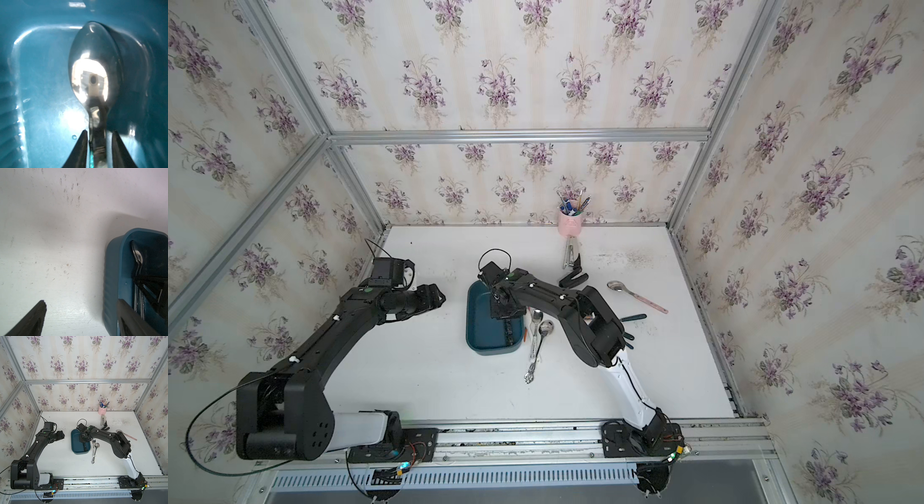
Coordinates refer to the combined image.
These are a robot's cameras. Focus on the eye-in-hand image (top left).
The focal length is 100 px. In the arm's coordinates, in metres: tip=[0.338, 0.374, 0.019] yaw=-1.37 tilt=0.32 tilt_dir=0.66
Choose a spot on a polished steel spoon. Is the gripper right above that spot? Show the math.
Polished steel spoon: at (93, 64)
Spot straight below the gripper: (97, 135)
Offset right in the image ≈ -0.002 m
Offset up in the image ≈ 0.063 m
Image right, in the arm's axes = (cos(yaw), sin(yaw)) = (cos(-1.37), sin(-1.37)) = (0.199, -0.980)
Image up, in the arm's axes = (-sin(yaw), cos(yaw)) = (0.980, 0.199)
Move = offset right × image right + offset up × image up = -0.002 × (0.199, -0.980) + 0.063 × (0.980, 0.199) = (0.061, 0.014) m
Goal = tip + move = (0.338, 0.374) + (0.061, 0.014) = (0.399, 0.388) m
Length of the move = √(0.061² + 0.014²) = 0.063 m
Lined up (within 0.02 m)? 0.063 ≥ 0.02, so no
